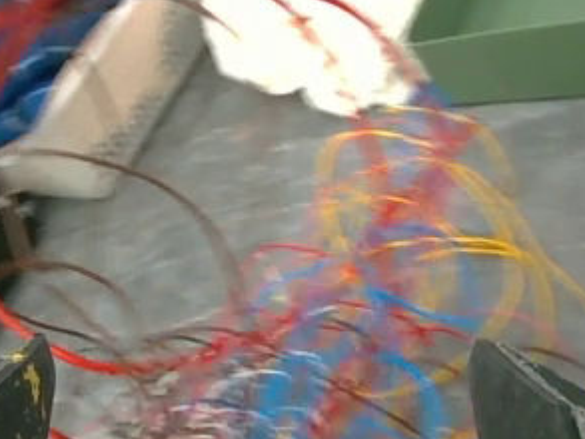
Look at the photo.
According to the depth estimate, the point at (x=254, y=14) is 60.8 cm from the camera.
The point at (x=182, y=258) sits 57.7 cm from the camera.
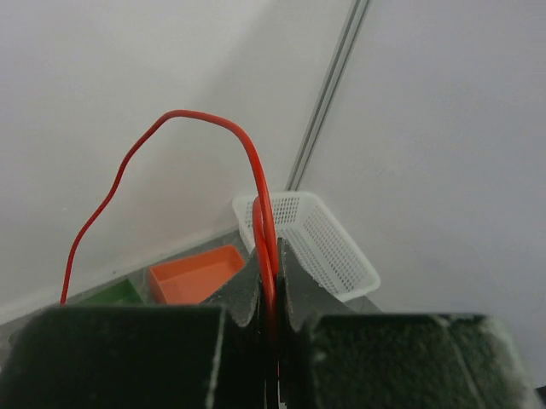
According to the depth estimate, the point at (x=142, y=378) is 3.0 cm from the camera.
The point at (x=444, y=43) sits 62.2 cm from the camera.
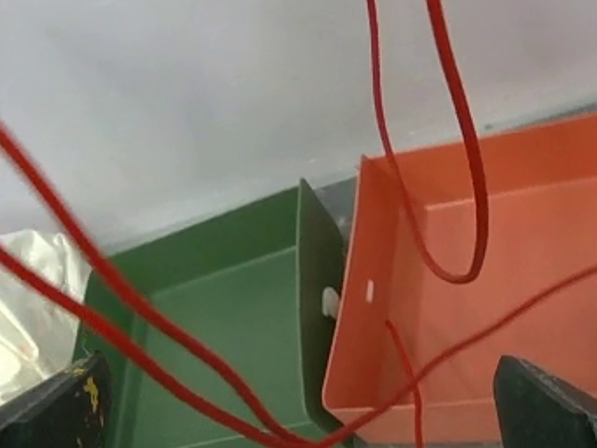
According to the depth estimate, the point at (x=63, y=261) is 60.0 cm from the camera.
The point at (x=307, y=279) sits 43.3 cm from the camera.
